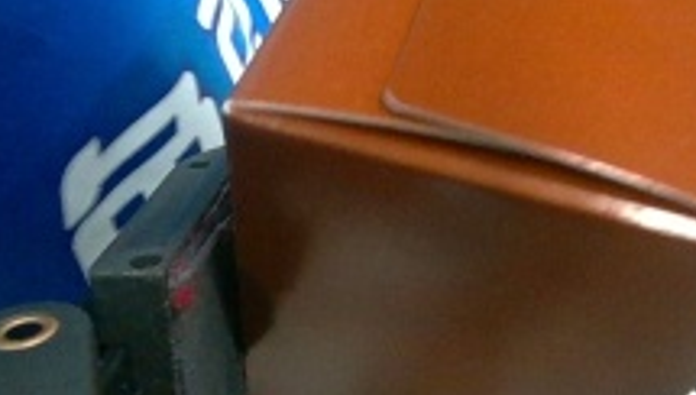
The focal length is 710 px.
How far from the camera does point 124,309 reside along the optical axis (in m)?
0.073

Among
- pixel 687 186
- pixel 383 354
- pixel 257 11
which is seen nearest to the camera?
pixel 687 186

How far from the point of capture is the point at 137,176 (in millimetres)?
94

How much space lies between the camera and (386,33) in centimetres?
6.9

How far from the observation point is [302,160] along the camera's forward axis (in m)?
0.063

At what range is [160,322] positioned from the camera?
0.072m

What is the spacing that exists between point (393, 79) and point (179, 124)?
0.060 m

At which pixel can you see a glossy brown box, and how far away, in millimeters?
(516, 212), 61 millimeters

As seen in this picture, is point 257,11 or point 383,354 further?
point 257,11

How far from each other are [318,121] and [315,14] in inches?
0.59

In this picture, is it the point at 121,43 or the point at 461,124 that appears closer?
the point at 461,124

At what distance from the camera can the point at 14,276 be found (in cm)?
9.5

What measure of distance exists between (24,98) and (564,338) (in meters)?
0.070

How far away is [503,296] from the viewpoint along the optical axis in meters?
0.069

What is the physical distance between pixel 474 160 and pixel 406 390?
3.6 cm

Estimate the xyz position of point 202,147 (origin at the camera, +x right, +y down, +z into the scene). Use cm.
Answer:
(-2.5, -0.9, 12.3)

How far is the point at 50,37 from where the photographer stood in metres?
0.090

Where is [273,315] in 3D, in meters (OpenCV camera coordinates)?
(-0.008, 0.013, 0.081)
